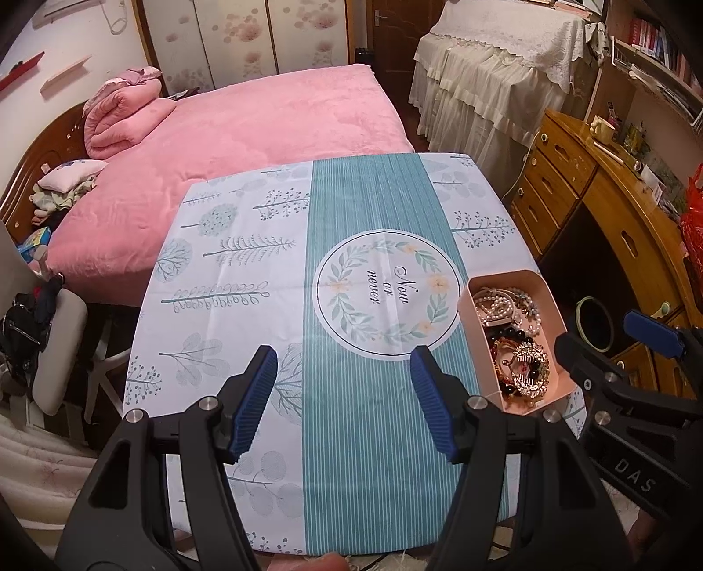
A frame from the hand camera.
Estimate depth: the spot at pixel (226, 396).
Close to 7.9 cm.
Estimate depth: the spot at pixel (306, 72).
Close to 152.9 cm.
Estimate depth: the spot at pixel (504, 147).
Close to 97.3 cm.
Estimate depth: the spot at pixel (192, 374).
Close to 30.3 cm.
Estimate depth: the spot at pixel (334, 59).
Close to 202.0 cm.
